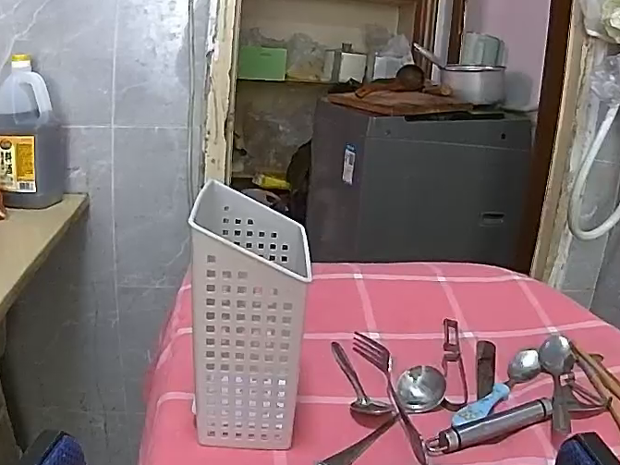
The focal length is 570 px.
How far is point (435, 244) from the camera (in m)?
1.52
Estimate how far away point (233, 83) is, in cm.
96.3
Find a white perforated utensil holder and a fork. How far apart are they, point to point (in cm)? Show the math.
White perforated utensil holder: at (249, 256), depth: about 33.9 cm
Fork: at (363, 344), depth: about 55.6 cm
Difference in the image plane: about 11.6 cm
Depth difference = 55.6 - 33.9 = 21.7 cm
Total distance = sqrt(difference in the image plane^2 + depth difference^2) = sqrt(11.6^2 + 21.7^2) = 24.6 cm
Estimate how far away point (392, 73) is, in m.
2.11
